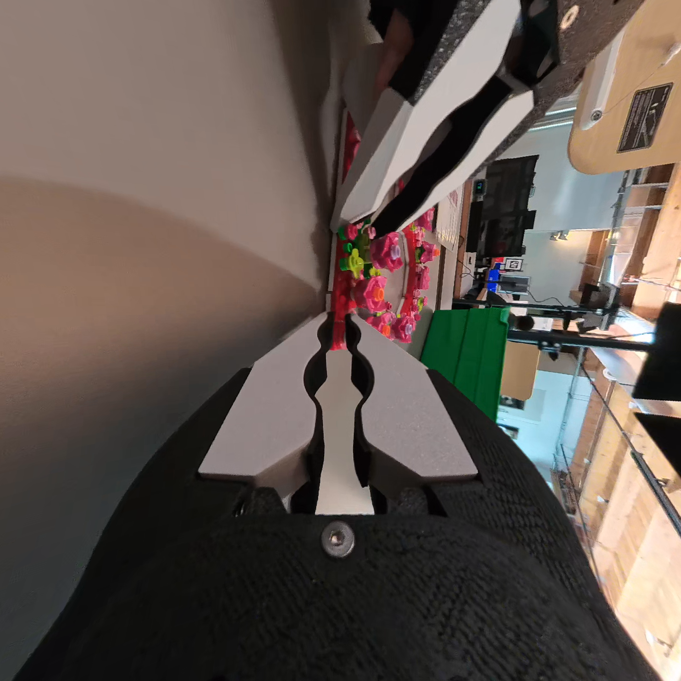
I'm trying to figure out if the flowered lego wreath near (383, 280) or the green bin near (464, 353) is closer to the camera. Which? flowered lego wreath
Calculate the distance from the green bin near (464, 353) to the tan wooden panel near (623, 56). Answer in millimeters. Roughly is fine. 411
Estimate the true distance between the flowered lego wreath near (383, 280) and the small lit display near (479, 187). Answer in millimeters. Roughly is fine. 1709
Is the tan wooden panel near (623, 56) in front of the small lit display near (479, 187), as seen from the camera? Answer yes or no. yes
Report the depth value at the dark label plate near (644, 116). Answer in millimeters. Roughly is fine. 381
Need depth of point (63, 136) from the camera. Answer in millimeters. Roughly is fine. 62
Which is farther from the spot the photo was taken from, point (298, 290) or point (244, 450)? point (298, 290)
